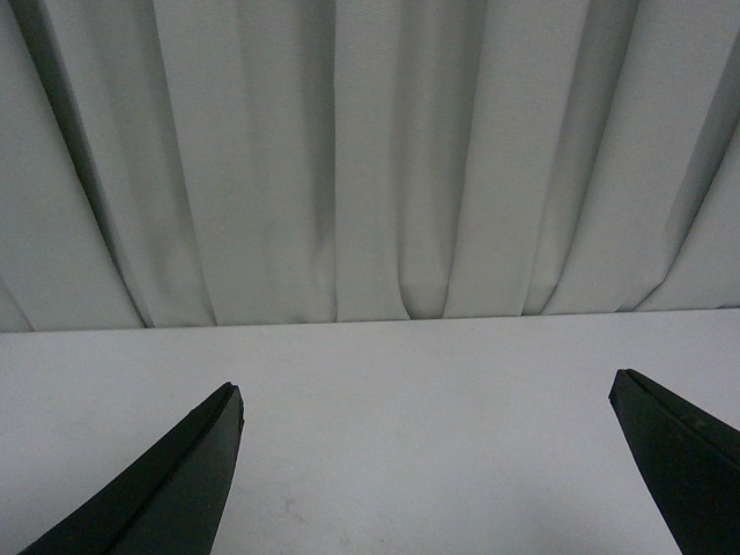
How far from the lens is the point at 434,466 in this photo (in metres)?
0.379

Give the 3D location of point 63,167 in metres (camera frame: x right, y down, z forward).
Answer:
(-0.281, -0.106, 0.417)

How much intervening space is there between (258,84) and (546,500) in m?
0.404

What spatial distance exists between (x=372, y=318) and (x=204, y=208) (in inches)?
8.77

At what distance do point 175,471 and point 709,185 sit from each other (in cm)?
55.0

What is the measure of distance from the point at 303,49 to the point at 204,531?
14.84 inches

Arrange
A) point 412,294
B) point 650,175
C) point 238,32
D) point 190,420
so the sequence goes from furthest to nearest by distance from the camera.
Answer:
point 412,294
point 650,175
point 238,32
point 190,420

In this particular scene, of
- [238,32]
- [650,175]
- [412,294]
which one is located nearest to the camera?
[238,32]

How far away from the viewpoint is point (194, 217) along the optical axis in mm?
444

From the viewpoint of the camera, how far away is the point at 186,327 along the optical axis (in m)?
0.540

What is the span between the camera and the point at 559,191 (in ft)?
1.497

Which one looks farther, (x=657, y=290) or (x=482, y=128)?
(x=657, y=290)

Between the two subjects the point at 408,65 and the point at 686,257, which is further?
the point at 686,257

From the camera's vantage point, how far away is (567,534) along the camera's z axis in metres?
0.328

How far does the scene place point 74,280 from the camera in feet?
1.604

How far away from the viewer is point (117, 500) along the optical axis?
67mm

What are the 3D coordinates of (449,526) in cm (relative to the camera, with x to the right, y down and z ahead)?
(5.8, 17.8, 33.5)

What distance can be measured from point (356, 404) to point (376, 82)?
11.34 inches

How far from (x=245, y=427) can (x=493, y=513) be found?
0.221 metres

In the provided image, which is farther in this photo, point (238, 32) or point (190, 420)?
point (238, 32)

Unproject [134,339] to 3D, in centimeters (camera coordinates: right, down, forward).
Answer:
(-26.9, 6.4, 52.2)

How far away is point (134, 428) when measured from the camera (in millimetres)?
416

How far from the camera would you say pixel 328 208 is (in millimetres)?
462
